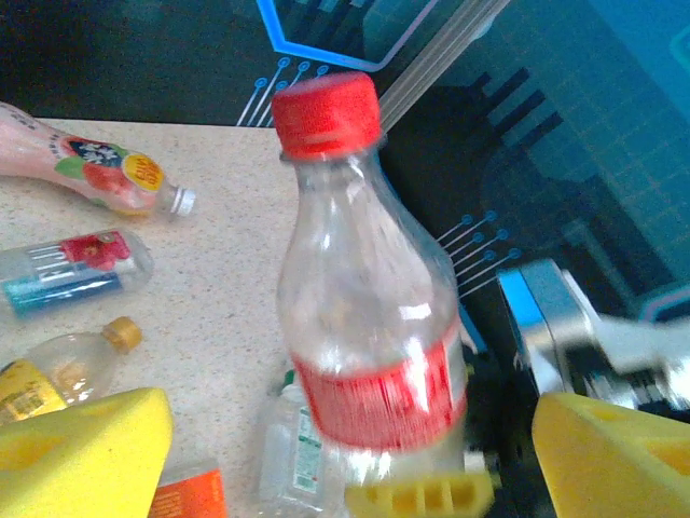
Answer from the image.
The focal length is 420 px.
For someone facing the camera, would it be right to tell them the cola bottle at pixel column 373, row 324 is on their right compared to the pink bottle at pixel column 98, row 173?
No
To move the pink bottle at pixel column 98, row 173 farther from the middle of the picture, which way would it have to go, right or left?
Left
